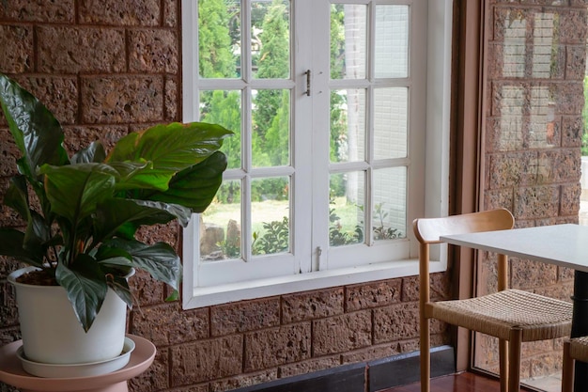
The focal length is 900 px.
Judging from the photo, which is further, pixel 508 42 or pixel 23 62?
pixel 508 42

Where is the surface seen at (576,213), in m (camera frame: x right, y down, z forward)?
(1.21, 0.08, 3.88)

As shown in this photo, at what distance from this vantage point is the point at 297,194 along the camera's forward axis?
141 inches

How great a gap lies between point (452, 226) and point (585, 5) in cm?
114

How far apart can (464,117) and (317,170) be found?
70 centimetres

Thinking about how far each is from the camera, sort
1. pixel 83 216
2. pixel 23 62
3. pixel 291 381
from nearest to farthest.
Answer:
1. pixel 83 216
2. pixel 23 62
3. pixel 291 381

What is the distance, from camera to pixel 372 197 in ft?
12.5

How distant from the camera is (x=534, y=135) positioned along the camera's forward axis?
12.9 feet

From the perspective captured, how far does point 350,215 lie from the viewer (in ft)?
12.4

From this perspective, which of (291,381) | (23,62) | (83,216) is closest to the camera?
(83,216)

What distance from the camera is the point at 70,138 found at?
2951 mm

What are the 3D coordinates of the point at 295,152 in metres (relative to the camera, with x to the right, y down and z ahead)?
(0.01, -0.17, 3.57)

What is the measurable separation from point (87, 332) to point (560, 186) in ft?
7.66

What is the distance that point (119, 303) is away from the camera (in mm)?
2494

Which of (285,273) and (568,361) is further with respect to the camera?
(285,273)

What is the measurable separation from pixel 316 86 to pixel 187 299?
100 cm

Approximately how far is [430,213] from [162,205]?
181 cm

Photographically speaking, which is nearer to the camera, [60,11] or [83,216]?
[83,216]

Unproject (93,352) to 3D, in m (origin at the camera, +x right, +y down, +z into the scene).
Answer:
(-0.54, 0.43, 2.45)

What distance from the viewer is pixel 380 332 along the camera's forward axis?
379cm

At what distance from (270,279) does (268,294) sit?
0.10 metres

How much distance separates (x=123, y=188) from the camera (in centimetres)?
238

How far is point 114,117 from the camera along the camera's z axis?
9.93 feet
